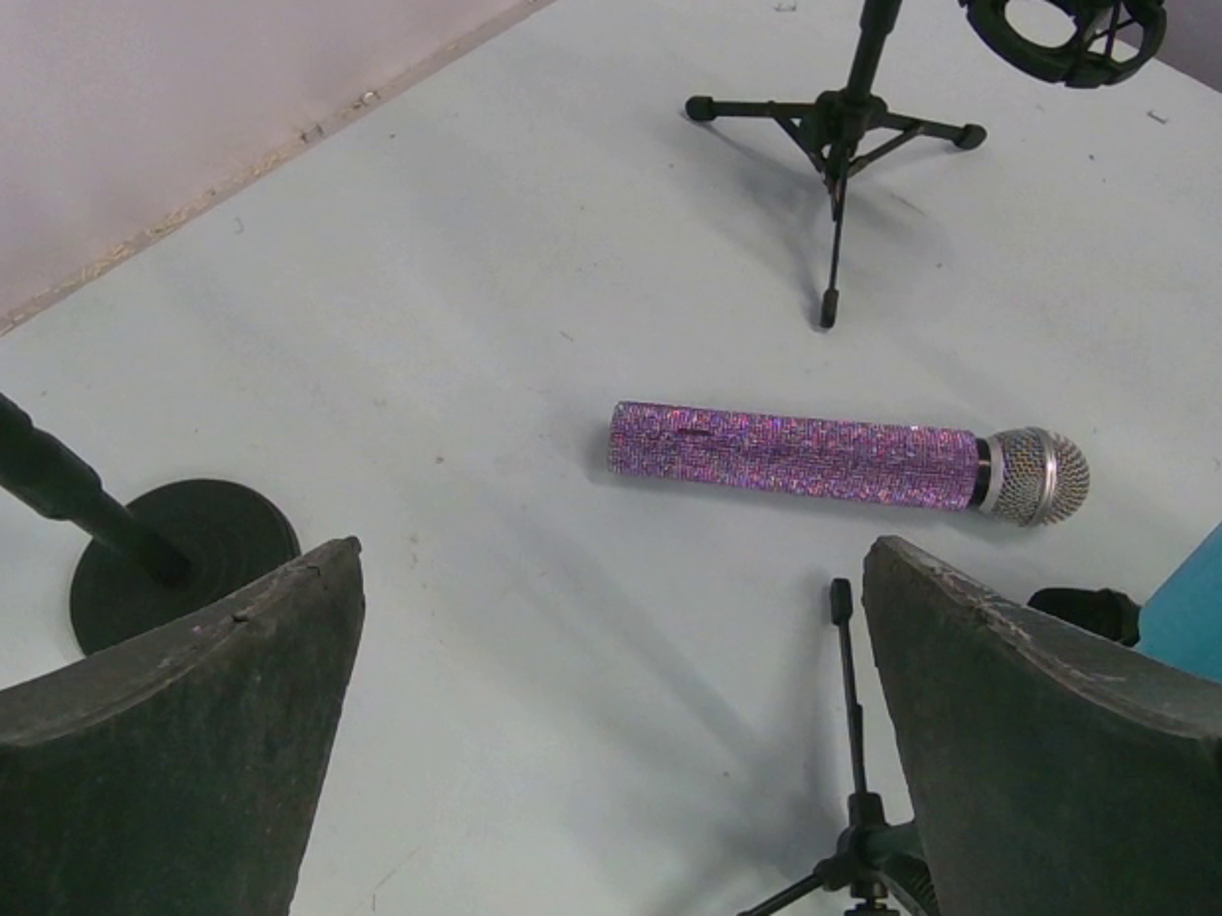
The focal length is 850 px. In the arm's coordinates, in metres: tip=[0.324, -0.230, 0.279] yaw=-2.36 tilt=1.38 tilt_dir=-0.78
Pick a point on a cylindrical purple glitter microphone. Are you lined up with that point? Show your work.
Cylindrical purple glitter microphone: at (1007, 474)
Going straight down, the gripper lands at: (629, 784)
Offset right in the picture ≈ 0.185 m
Offset up in the picture ≈ 0.135 m
Picture right, in the arm's axes = (cos(yaw), sin(yaw)) = (cos(-2.36), sin(-2.36)) = (-0.710, -0.704)
Picture up, in the arm's axes = (-sin(yaw), cos(yaw)) = (0.704, -0.710)
Move = offset right * picture right + offset up * picture up = 0.185 * (-0.710, -0.704) + 0.135 * (0.704, -0.710) = (-0.036, -0.226) m
Goal = tip + move = (0.324, -0.230) + (-0.036, -0.226) = (0.288, -0.456) m
Distance to move = sqrt((-0.036)^2 + (-0.226)^2) = 0.229 m
Lined up (within 0.02 m)? 0.229 >= 0.02, so no
